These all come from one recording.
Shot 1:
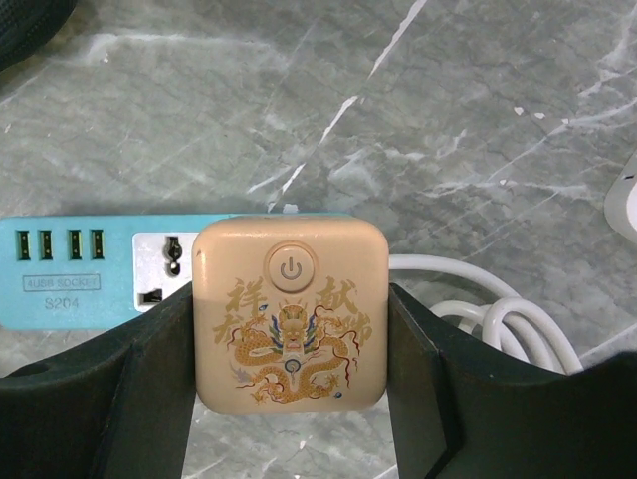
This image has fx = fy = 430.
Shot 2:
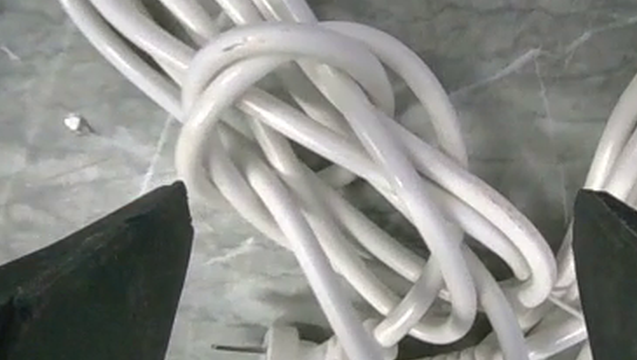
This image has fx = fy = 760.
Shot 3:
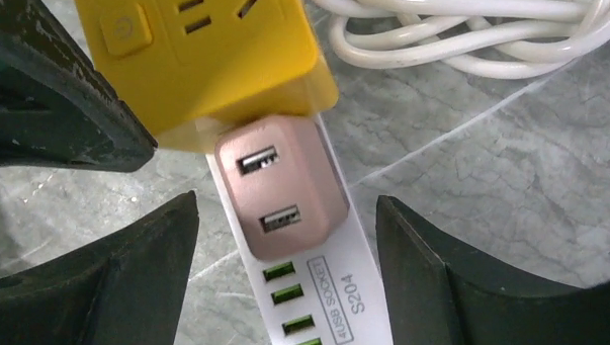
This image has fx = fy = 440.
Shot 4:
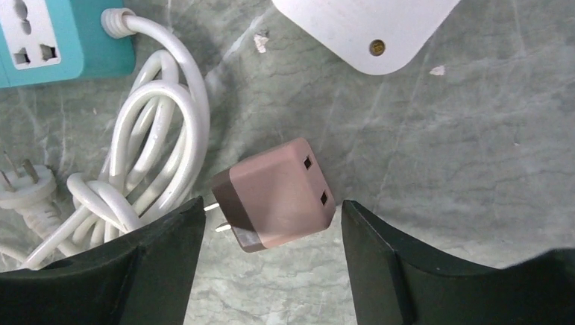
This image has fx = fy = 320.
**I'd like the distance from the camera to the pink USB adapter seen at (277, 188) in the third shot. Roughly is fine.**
122 mm

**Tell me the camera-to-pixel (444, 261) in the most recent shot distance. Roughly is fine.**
74 mm

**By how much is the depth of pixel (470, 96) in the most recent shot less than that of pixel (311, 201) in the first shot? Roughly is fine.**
85 mm

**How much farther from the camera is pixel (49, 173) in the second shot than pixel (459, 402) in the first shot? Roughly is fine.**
191 mm

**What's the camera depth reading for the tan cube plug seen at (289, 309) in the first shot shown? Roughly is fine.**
121 mm

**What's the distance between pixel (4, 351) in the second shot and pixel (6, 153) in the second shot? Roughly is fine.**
183 mm

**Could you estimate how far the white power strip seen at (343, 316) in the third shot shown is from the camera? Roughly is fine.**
170 mm

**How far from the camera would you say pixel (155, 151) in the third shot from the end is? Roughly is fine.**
244 mm

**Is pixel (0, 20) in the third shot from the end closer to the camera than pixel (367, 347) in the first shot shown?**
no

